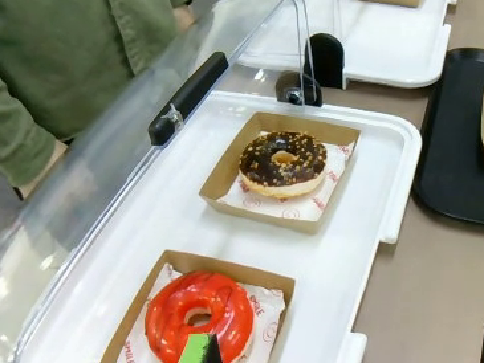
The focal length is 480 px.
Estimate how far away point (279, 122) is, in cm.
55.8
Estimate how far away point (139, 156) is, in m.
0.290
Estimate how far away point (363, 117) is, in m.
0.561
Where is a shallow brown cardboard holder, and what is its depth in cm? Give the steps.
Position in the image: (223, 178)
Edges: (223, 155), (343, 183)
Apparent span = sqrt((343 - 223)**2 + (183 - 155)**2) = 123 px
Real span ~ 13.5 cm
Depth = focal length * real span / apparent span = 480 * 13.5 / 123 = 52.7 cm
